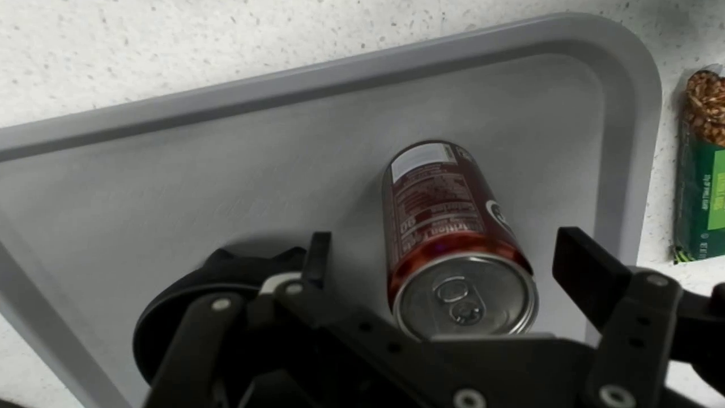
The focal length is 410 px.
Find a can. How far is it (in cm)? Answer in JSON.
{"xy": [461, 288], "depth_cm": 15.3}
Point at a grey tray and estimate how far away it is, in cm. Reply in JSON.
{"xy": [152, 180], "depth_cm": 24.5}
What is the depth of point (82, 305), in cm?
29.6
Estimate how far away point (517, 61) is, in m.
0.211
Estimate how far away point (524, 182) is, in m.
0.246
